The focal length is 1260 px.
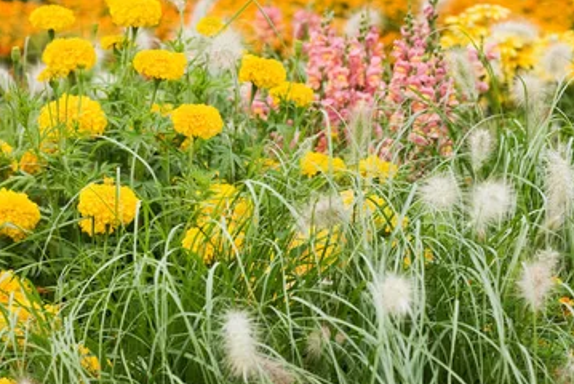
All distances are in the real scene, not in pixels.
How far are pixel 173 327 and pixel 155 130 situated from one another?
0.80 meters

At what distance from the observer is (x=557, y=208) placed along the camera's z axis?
3116mm

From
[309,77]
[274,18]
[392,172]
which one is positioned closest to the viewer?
[392,172]

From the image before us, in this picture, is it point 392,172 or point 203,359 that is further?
point 392,172

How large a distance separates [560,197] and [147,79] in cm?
185

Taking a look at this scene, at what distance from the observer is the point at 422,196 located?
3155mm

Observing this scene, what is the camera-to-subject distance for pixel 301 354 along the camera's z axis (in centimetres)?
303

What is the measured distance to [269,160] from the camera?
393cm

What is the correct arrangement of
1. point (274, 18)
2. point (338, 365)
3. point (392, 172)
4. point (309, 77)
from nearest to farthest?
point (338, 365) < point (392, 172) < point (309, 77) < point (274, 18)

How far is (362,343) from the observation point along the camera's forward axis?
2955 mm

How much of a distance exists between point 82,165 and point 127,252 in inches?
22.2

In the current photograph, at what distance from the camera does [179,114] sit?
11.2ft

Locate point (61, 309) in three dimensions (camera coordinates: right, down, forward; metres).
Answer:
(-0.56, 0.29, 3.16)

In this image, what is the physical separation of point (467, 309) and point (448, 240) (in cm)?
25

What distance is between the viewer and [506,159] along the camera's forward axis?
145 inches

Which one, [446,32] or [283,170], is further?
[446,32]

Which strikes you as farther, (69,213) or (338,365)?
(69,213)

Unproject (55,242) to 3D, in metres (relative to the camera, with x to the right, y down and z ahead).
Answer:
(-0.64, 0.14, 3.53)

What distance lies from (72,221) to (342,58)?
4.67 feet

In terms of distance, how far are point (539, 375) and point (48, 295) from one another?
142cm

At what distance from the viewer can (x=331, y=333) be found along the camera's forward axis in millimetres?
2981

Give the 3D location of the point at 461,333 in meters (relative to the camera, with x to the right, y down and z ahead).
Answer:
(0.41, 0.33, 2.98)

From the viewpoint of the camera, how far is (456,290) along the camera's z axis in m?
3.00
